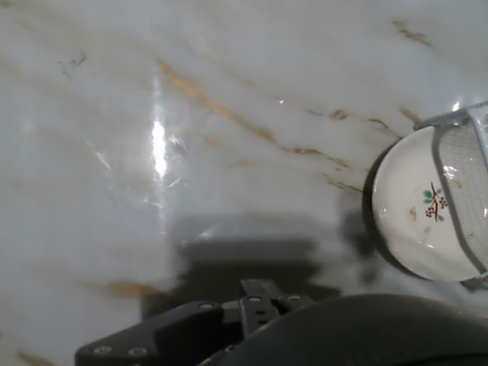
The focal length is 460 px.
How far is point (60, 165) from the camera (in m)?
0.314
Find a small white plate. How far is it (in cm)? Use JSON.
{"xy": [409, 199], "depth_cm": 31.3}
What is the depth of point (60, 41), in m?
0.316
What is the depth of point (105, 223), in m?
0.314
